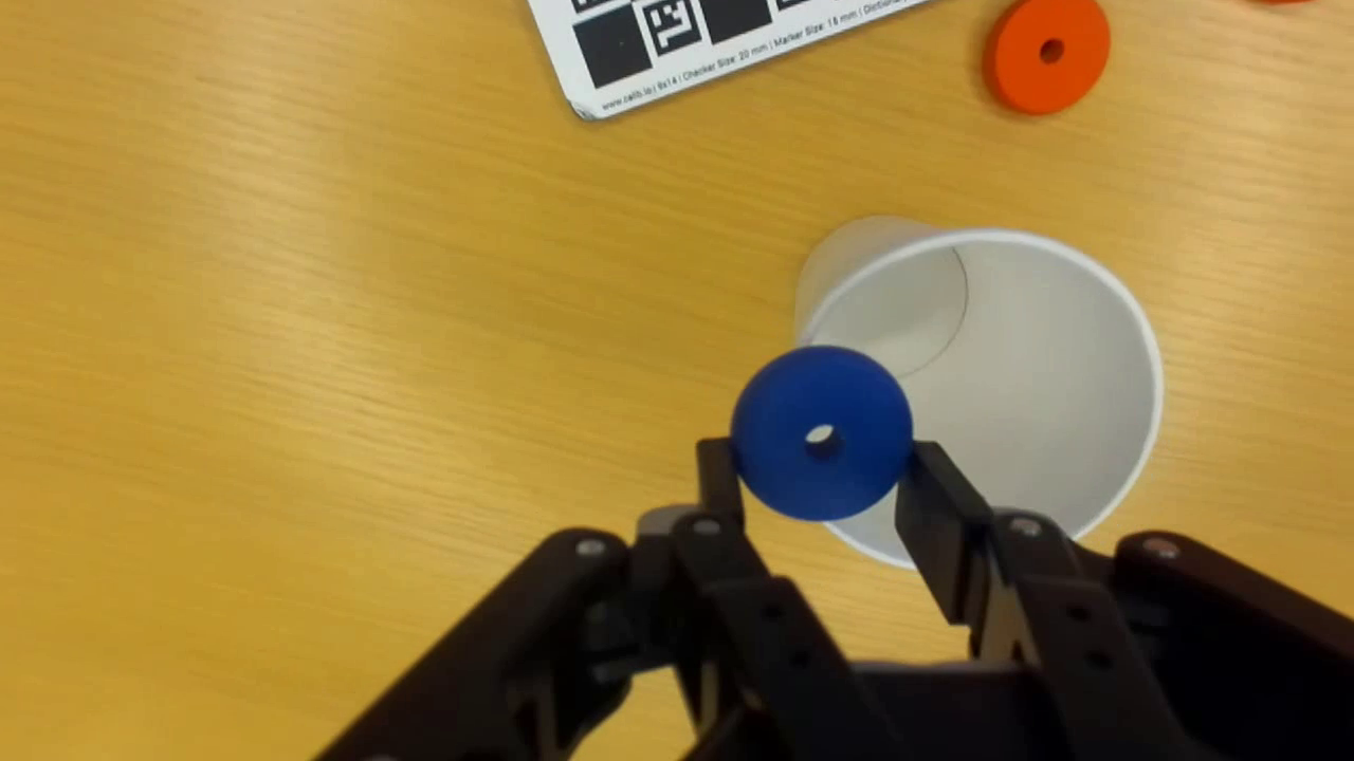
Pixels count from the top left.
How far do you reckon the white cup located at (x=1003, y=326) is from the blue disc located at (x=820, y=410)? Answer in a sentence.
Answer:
It's about 13.6cm.
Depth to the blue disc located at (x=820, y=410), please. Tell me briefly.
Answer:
About 15.8cm.
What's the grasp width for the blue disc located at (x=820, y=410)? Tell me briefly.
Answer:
Maybe 3.7cm.
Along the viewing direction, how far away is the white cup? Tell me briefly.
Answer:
Approximately 26.5cm.
